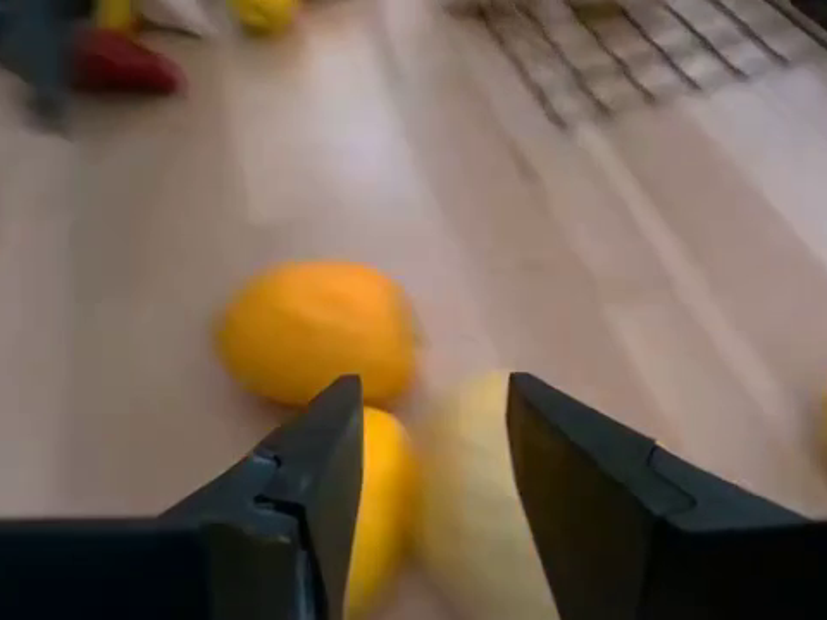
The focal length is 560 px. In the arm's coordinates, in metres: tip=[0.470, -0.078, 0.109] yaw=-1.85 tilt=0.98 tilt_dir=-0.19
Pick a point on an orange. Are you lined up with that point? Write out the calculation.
Orange: at (317, 328)
Where the gripper would land, going straight down: (442, 498)
Gap right in the image ≈ -0.038 m
Gap up in the image ≈ 0.058 m
Image right, in the arm's axes = (cos(yaw), sin(yaw)) = (cos(-1.85), sin(-1.85)) = (-0.276, -0.961)
Image up, in the arm's axes = (-sin(yaw), cos(yaw)) = (0.961, -0.276)
Move = gap right × image right + gap up × image up = -0.038 × (-0.276, -0.961) + 0.058 × (0.961, -0.276) = (0.066, 0.021) m
Goal = tip + move = (0.470, -0.078) + (0.066, 0.021) = (0.536, -0.057) m
Length of the move = √(0.066² + 0.021²) = 0.069 m
Lined up (within 0.02 m)? 0.069 ≥ 0.02, so no
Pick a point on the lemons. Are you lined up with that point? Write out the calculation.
Lemons: at (472, 500)
Where the gripper would land, going straight down: (442, 498)
Gap right in the image ≈ 0.009 m
Gap up in the image ≈ -0.002 m
Image right, in the arm's axes = (cos(yaw), sin(yaw)) = (cos(-1.85), sin(-1.85)) = (-0.276, -0.961)
Image up, in the arm's axes = (-sin(yaw), cos(yaw)) = (0.961, -0.276)
Move = gap right × image right + gap up × image up = 0.009 × (-0.276, -0.961) + (-0.002) × (0.961, -0.276) = (-0.004, -0.008) m
Goal = tip + move = (0.470, -0.078) + (-0.004, -0.008) = (0.466, -0.086) m
Length of the move = √((-0.004)² + (-0.008)²) = 0.009 m
Lined up (within 0.02 m)? 0.009 < 0.02, so yes
